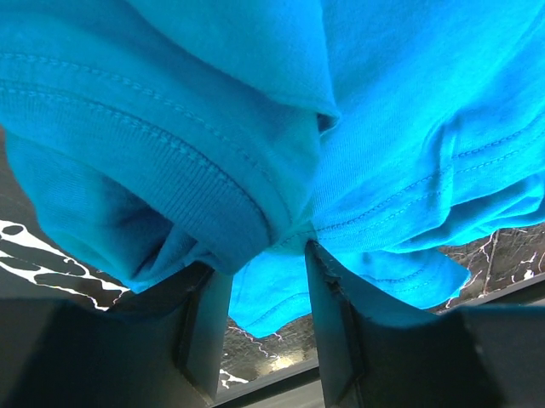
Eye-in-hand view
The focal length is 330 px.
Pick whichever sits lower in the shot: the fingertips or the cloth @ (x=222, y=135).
the fingertips
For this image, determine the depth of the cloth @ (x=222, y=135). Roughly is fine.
83 millimeters
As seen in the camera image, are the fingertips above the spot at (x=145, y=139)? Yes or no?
no
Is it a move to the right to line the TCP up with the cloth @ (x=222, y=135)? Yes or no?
no
